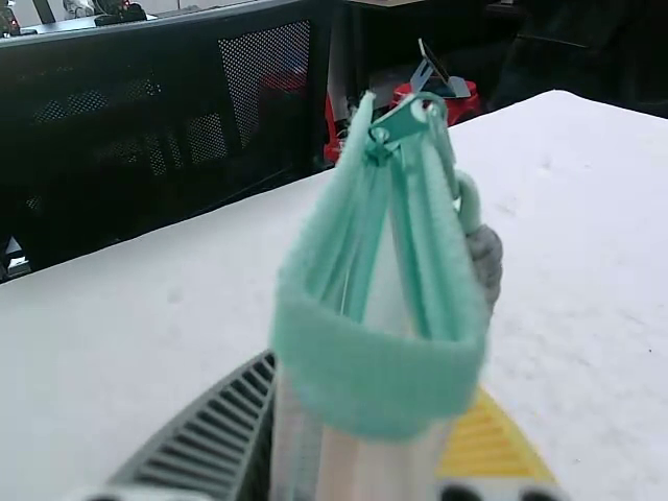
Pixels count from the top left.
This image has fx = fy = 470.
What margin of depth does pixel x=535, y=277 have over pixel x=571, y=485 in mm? ~136 mm
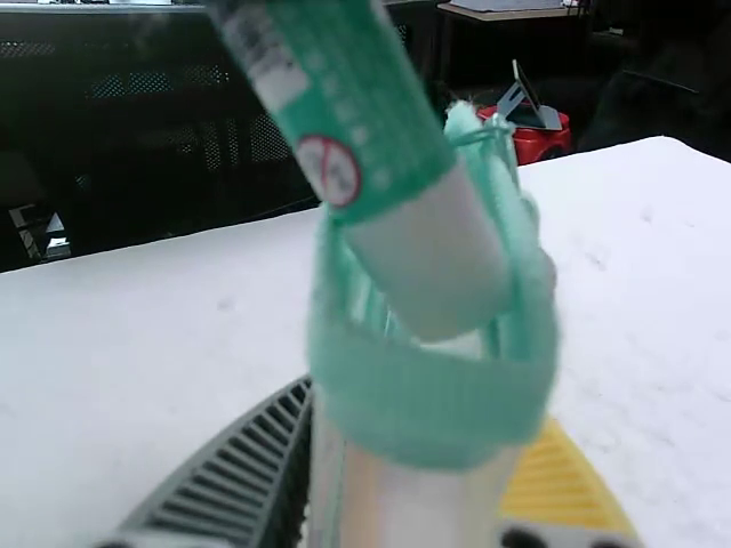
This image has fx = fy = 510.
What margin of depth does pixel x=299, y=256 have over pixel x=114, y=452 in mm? ~142 mm
